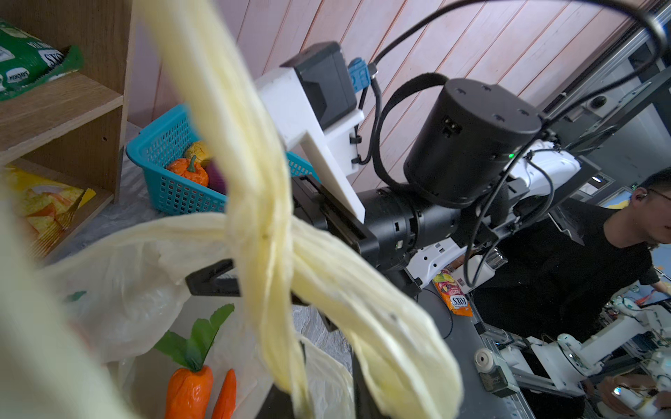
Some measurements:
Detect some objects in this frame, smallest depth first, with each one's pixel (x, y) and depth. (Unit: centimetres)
wooden shelf: [90, 209]; 32.0 cm
blue plastic basket: [166, 140]; 40.8 cm
orange pumpkin: [191, 170]; 43.0 cm
white tape roll: [484, 358]; 59.2 cm
orange snack bag: [450, 292]; 74.4 cm

